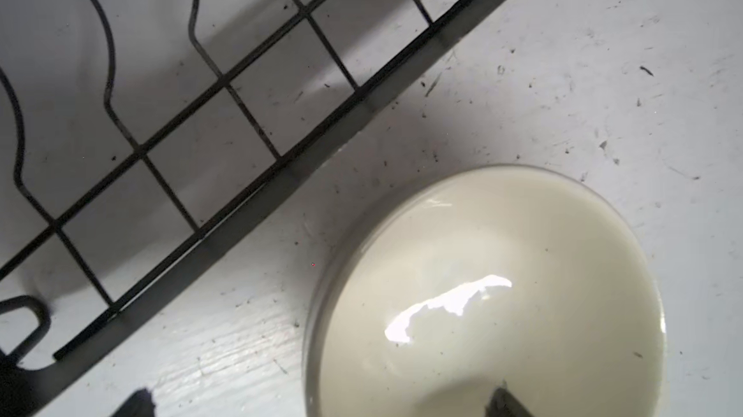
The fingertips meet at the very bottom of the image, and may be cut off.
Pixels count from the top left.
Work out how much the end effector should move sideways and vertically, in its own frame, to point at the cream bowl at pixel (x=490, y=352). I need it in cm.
7.2 centimeters to the right / 5.5 centimeters down
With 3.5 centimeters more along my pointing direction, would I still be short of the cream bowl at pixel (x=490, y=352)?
Yes
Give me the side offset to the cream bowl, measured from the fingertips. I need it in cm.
7.2 centimeters to the right
